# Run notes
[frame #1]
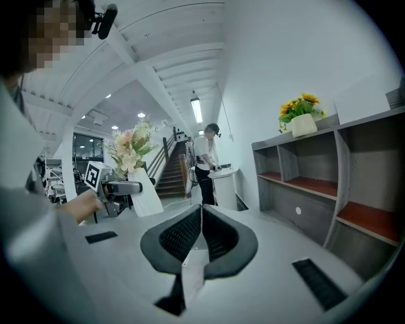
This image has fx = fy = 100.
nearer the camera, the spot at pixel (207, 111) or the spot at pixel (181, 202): spot at pixel (181, 202)
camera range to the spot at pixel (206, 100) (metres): 2.34
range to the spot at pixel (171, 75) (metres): 1.36
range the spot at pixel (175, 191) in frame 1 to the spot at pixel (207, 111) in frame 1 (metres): 2.80
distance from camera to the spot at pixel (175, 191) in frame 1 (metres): 2.86
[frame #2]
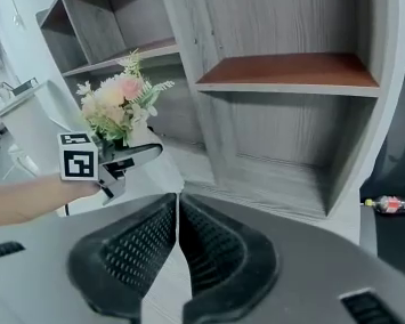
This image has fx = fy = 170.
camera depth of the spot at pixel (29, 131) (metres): 0.79
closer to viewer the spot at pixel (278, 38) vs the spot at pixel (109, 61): spot at pixel (278, 38)
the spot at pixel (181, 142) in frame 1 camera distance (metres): 3.94
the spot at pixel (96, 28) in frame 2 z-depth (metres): 0.30
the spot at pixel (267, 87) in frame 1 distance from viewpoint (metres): 0.49
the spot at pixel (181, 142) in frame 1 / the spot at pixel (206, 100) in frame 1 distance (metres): 2.08
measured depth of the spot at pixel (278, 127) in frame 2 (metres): 0.36
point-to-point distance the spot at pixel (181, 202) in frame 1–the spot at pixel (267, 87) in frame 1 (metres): 2.69
